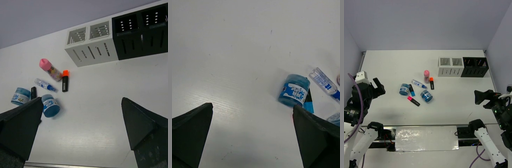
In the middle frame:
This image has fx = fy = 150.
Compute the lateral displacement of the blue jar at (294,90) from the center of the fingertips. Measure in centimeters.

That's 9.4 centimeters right.

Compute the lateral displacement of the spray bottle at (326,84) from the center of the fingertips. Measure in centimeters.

That's 20.2 centimeters right.

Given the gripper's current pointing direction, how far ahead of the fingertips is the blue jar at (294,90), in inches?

5.7 inches.

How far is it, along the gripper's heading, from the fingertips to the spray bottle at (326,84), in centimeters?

Still 20.1 centimeters.

